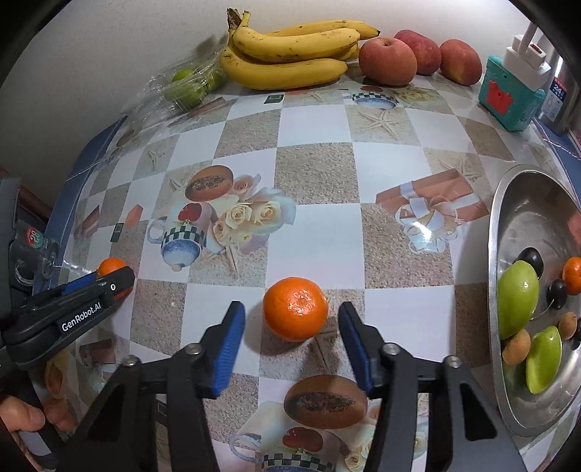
width across the mandarin at x=295, y=305	1.4 inches.
camera range to the mandarin at x=295, y=305	4.4 inches.
